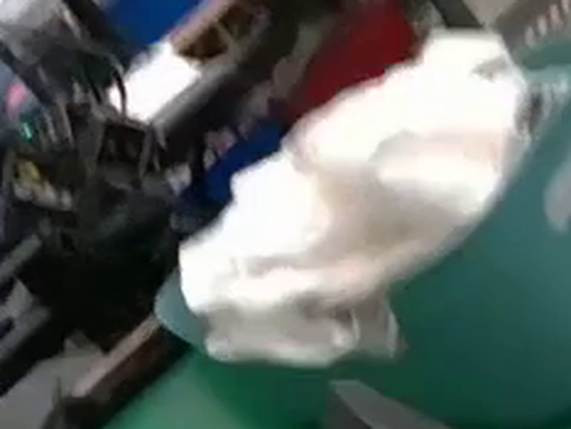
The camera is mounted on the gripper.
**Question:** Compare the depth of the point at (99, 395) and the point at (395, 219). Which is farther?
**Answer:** point at (99, 395)

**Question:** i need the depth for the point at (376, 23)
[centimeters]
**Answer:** 313

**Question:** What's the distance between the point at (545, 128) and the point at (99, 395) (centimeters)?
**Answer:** 54

